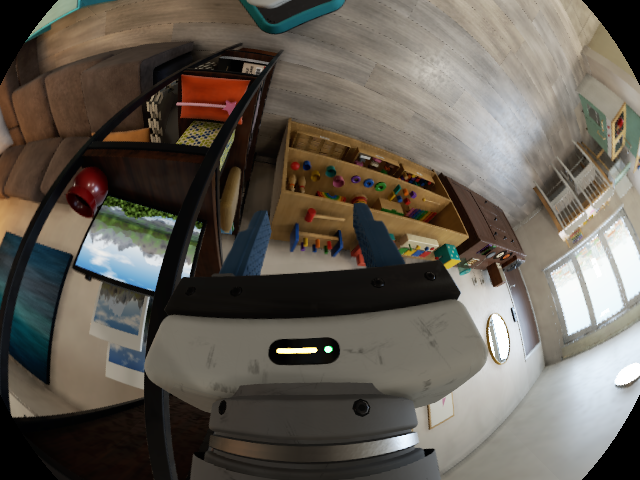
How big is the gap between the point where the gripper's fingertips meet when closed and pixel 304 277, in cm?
9.2

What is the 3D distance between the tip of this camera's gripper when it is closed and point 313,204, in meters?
0.82

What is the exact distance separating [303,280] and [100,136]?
436 millimetres

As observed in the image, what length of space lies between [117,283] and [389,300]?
0.34 meters

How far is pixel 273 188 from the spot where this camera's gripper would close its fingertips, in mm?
1272

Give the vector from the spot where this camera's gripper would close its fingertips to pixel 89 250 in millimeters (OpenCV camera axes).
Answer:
(-337, 33, 23)

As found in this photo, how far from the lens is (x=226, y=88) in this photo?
44.9cm

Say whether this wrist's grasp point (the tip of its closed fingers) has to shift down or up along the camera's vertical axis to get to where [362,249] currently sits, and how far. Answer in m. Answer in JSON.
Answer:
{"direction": "down", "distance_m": 0.023}

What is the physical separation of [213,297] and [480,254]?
204.7cm

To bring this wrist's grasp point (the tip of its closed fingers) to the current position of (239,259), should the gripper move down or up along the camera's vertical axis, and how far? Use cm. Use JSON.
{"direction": "down", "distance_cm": 2.7}

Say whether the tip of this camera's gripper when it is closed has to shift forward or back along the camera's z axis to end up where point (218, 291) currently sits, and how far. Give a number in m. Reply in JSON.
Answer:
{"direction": "back", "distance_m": 0.091}

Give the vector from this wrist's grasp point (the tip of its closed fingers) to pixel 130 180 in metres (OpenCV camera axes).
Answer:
(-0.289, -0.076, 0.070)

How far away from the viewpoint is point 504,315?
166.1 cm

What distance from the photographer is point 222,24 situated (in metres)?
0.67

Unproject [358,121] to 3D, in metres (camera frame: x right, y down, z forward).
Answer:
(0.275, -0.845, 1.351)

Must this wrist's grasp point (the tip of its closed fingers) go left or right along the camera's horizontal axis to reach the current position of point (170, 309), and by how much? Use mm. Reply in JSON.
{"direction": "left", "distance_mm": 49}

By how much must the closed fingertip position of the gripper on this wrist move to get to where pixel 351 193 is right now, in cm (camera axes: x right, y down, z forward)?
(21.9, -29.7, 124.9)

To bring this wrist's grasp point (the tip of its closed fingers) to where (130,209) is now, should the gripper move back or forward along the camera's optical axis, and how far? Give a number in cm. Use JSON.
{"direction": "forward", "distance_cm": 9.2}

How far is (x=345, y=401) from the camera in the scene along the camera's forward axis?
0.113 feet

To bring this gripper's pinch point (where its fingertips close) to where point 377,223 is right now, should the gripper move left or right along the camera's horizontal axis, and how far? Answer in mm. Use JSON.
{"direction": "right", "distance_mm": 42}
